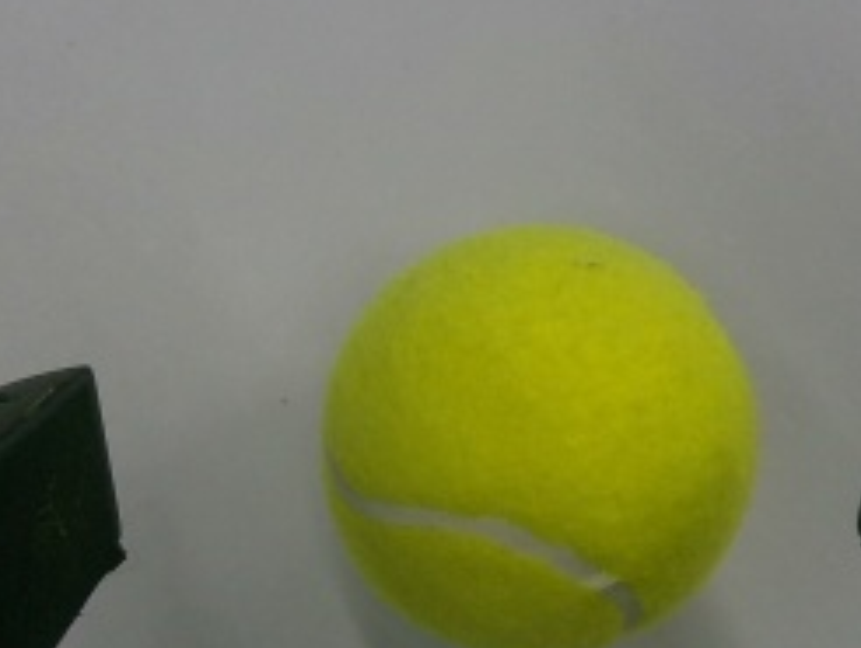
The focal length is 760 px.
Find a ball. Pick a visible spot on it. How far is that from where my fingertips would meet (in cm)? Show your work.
Where the fingertips would meet: at (492, 450), depth ≈ 11.2 cm
Ball: at (540, 443), depth ≈ 9.1 cm
Forward = object depth - fingertip depth = 9.1 - 11.2 = -2.1 cm
Right of the fingertips ≈ 0.4 cm
Down from the fingertips ≈ -0.2 cm
Total distance = √(forward² + right² + down²) = √((-2.1)² + 0.4² + (-0.2)²) = 2.1 cm
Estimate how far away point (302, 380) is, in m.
0.159
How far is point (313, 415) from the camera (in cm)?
15.7
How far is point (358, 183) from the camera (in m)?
0.166
